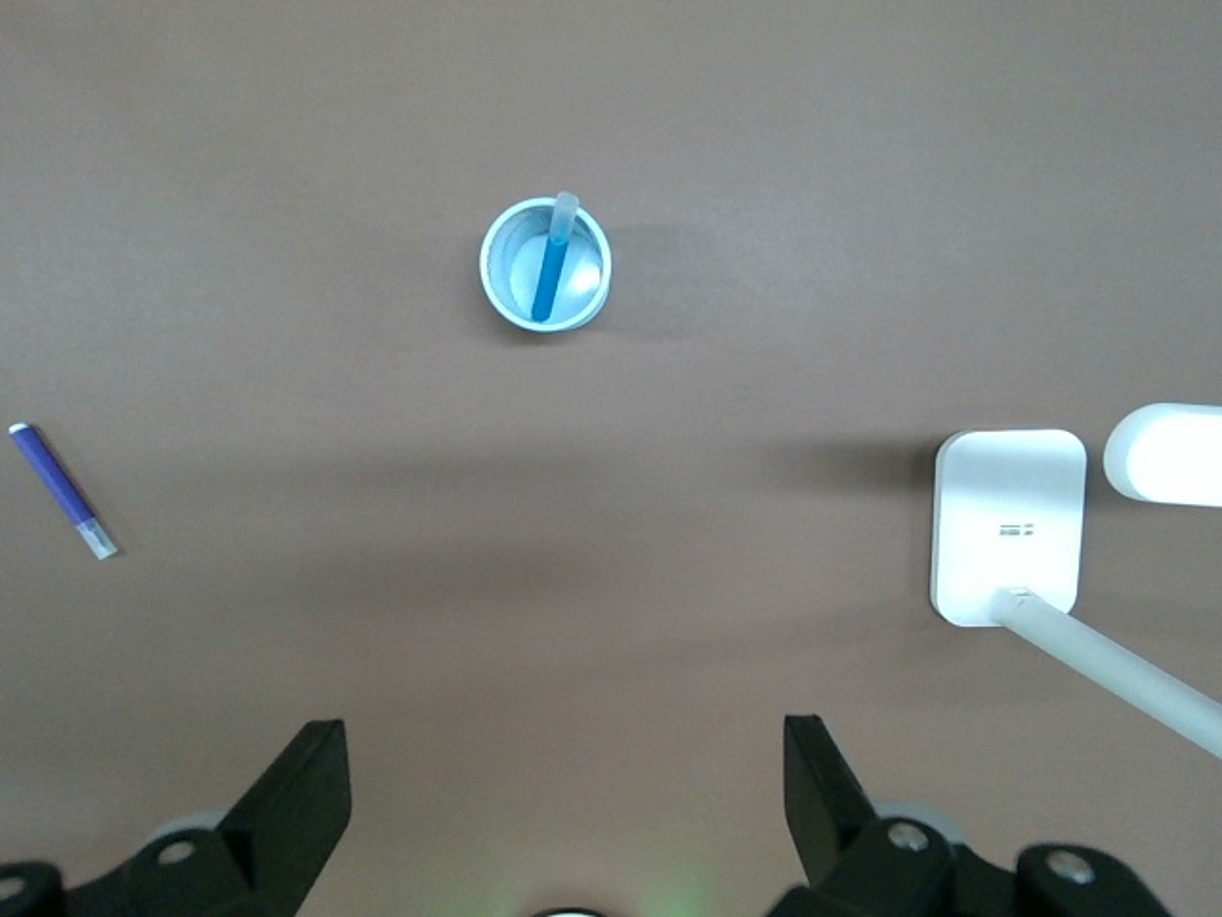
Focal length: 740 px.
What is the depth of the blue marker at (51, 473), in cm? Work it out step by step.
Physical size: about 13.0 cm
Opposite edges: (17, 424), (108, 554)
Size in pixels = sqrt((108 - 17)^2 + (554 - 424)^2) = 159 px
Distance = focal length * physical size / size in pixels = 740 * 13.0 / 159 = 60.5 cm
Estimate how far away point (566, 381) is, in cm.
61.7
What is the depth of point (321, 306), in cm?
60.9
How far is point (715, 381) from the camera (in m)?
0.615
